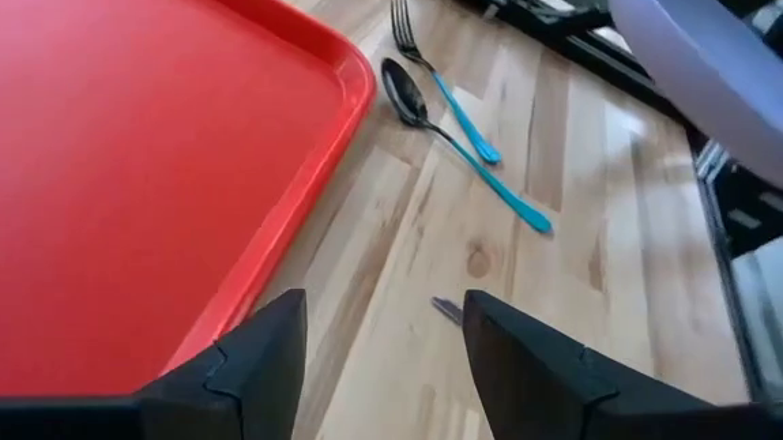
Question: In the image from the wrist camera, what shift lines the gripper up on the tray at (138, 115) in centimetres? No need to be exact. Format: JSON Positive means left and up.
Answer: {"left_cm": 15, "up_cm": 3}

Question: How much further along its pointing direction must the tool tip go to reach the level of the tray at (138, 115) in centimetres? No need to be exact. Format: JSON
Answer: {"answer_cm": 20}

